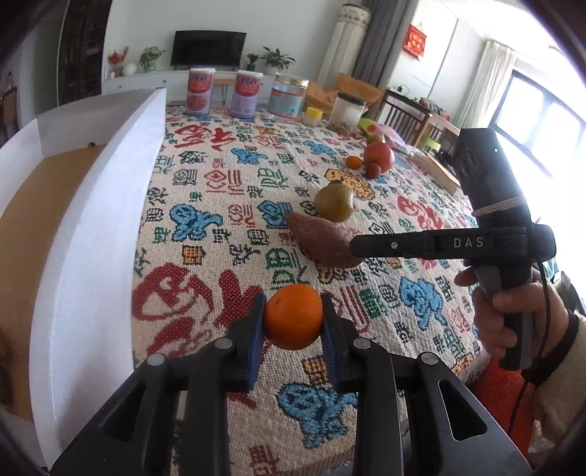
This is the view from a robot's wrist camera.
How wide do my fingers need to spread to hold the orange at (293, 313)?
27mm

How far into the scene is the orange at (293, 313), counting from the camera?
97mm

